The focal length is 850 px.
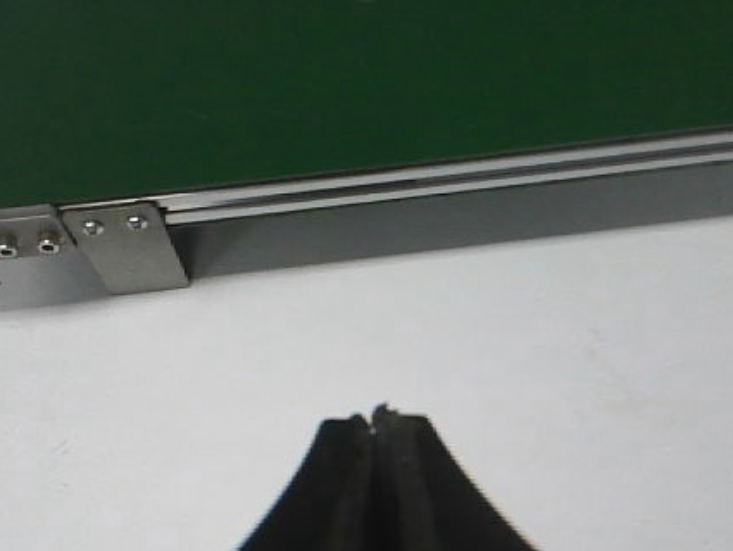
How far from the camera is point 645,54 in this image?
33.8 centimetres

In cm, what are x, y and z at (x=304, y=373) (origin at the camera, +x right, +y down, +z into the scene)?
(-2.6, 4.1, 35.3)

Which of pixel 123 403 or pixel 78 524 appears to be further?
pixel 123 403

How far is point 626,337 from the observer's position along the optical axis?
362 mm

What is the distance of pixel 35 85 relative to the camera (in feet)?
1.081

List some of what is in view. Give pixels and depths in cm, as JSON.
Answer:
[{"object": "metal bracket", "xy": [126, 247], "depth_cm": 32.8}]

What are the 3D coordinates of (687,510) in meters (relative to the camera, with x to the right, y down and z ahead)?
(0.124, 0.091, 0.330)

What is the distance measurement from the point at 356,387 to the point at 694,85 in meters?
0.178

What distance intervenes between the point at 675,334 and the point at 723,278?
1.43 inches

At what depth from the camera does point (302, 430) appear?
1.123ft

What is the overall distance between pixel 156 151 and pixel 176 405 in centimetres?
10.3

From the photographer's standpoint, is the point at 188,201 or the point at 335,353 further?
the point at 335,353

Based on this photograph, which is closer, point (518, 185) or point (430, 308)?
point (518, 185)

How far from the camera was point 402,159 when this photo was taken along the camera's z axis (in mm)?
314

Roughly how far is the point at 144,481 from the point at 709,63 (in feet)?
0.902

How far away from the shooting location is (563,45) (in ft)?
1.116

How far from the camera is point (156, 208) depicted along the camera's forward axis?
309 mm

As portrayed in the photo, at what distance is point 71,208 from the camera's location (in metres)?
0.304
